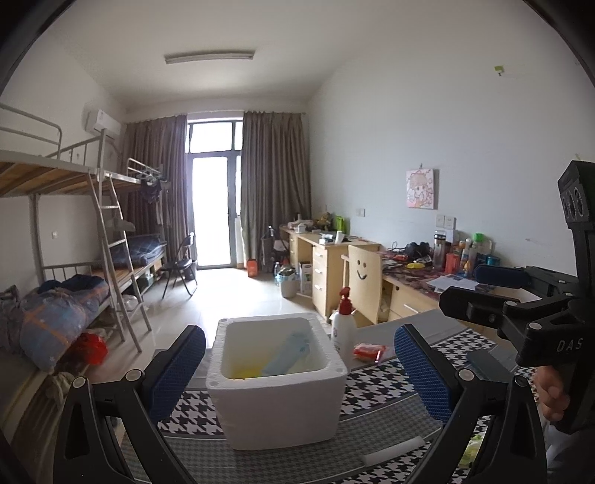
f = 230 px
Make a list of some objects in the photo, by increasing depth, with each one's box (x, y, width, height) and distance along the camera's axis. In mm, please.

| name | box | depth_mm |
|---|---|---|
| white foam box | [206, 313, 141, 137] | 246 |
| light blue plastic object | [261, 333, 49, 43] | 383 |
| red plastic packet | [353, 343, 34, 21] | 491 |
| wooden desk | [341, 255, 198, 92] | 1020 |
| wooden chair | [348, 245, 35, 79] | 1311 |
| wooden desk | [281, 227, 99, 91] | 1969 |
| white foam box | [299, 263, 14, 32] | 2693 |
| white trash bin | [280, 279, 20, 20] | 2703 |
| black folding chair | [161, 232, 36, 67] | 2819 |

